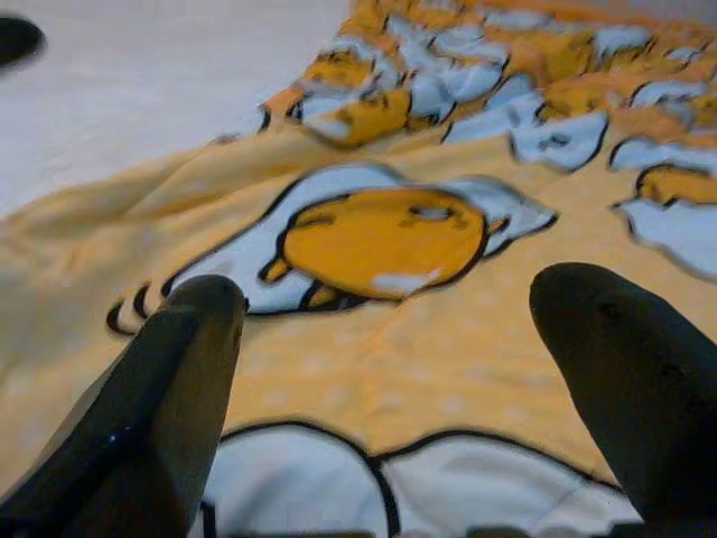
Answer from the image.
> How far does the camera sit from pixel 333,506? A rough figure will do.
21 centimetres
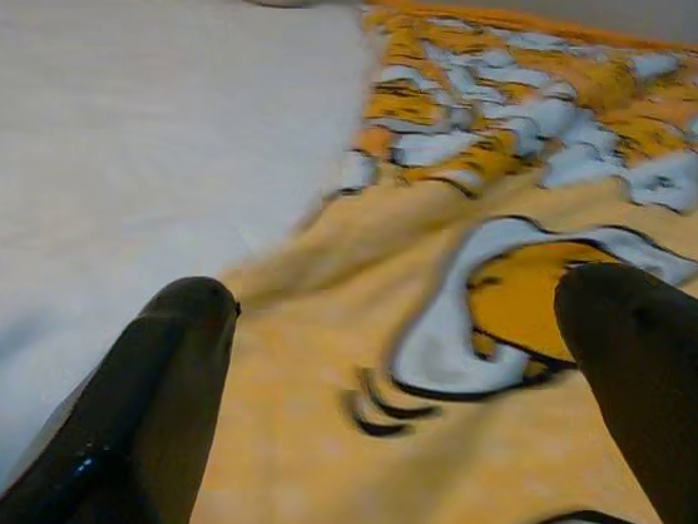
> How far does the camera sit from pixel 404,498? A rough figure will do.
23 centimetres
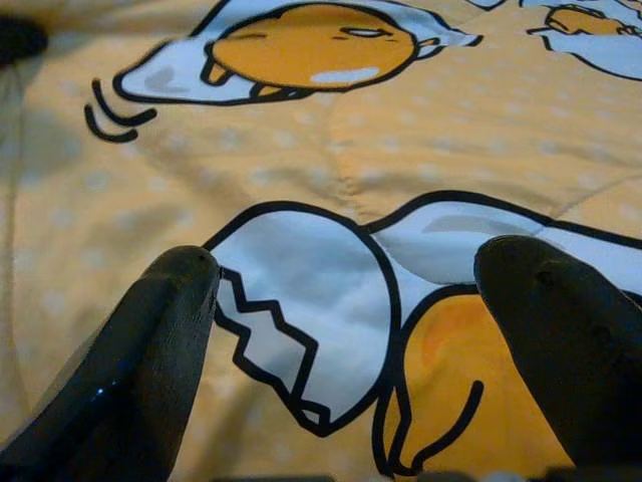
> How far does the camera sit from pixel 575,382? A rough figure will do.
7 centimetres
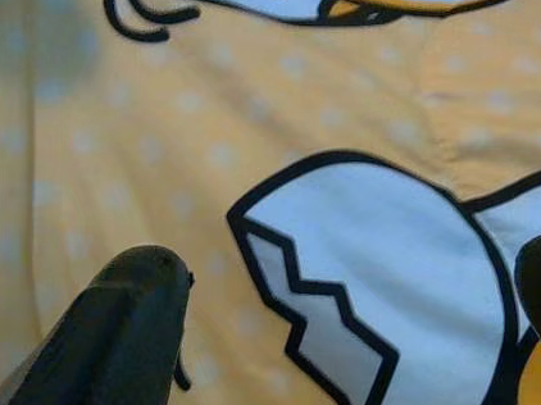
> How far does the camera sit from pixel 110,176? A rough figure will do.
25 centimetres
